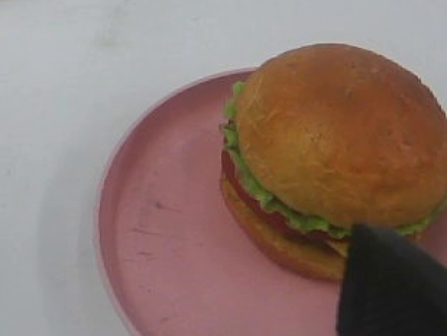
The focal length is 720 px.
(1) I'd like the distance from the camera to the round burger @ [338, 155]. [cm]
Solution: 33.6 cm
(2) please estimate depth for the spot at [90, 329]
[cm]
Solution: 37.4 cm
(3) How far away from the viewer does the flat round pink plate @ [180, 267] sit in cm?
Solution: 39.7 cm
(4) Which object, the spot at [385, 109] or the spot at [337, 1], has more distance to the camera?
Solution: the spot at [337, 1]
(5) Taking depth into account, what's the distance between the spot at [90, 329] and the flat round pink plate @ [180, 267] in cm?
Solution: 5.8 cm
